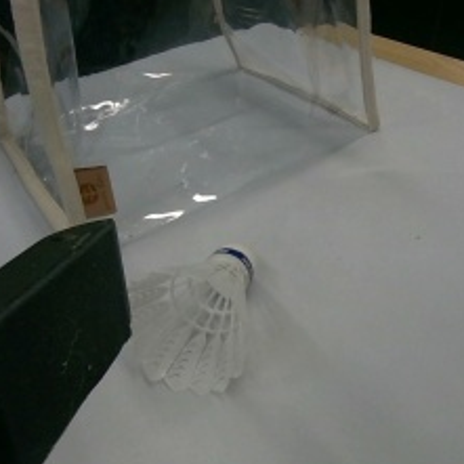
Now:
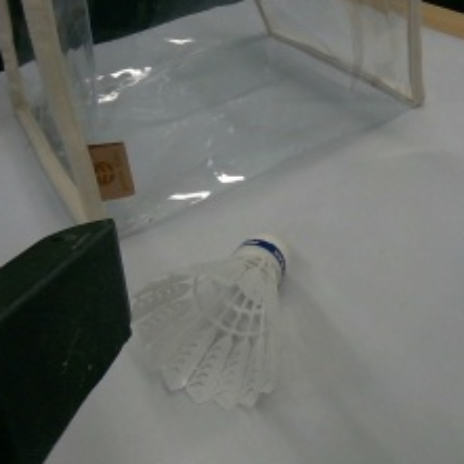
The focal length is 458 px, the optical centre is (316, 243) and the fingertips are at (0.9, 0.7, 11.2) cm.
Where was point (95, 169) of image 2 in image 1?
[80, 190]
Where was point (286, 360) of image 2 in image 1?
[253, 351]
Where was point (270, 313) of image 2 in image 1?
[239, 311]
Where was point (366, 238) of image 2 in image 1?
[325, 247]
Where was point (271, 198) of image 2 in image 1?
[241, 215]
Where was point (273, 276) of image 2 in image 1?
[242, 279]
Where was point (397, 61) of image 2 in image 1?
[353, 90]
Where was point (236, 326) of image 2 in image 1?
[209, 325]
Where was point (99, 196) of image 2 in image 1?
[84, 214]
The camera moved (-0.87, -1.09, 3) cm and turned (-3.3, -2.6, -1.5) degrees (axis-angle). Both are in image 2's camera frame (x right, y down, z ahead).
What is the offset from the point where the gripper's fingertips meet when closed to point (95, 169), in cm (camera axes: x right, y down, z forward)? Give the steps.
In image 1: (80, 190)
Lens distortion: small, but the parallax is too slight for a reliable depth
Depth ~ 23.0 cm
Right of the camera = (x - centre x) * depth / focal length = (95 - 316) * 23.0 / 458 = -11.1 cm
Down from the camera = (y - centre y) * depth / focal length = (169 - 243) * 23.0 / 458 = -3.7 cm
From the fingertips = (right, down, depth) - fingertips = (-11.1, -3.7, 23.0) - (0.9, 0.7, 11.2) = (-12.0, -4.4, 11.8) cm
Would closing now pinch that exact spot? no
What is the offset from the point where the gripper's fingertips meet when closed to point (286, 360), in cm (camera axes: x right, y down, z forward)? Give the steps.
In image 1: (253, 351)
Lens distortion: small
Without the rotation = (253, 351) rotated by (3.3, 2.6, 1.5) degrees = (272, 322)
Parallax in y = 322 - 360 = -38 px
Pixels from centre = 322 - 243 = 79 px
Depth = (focal length * move down - pixels from centre * move ahead) / parallax = (458 * (-1.09) - 79 * 3) / (-38) = (-499.22 - 237) / (-38) = -736.22 / (-38) = 19.4 cm
Right of the camera = (x - centre x) * depth / focal length = (286 - 316) * 19.4 / 458 = -1.3 cm
Down from the camera = (y - centre y) * depth / focal length = (360 - 243) * 19.4 / 458 = 5.0 cm
From the fingertips = (right, down, depth) - fingertips = (-1.3, 5.0, 19.4) - (0.9, 0.7, 11.2) = (-2.2, 4.3, 8.2) cm
Would closing now pinch that exact spot? no
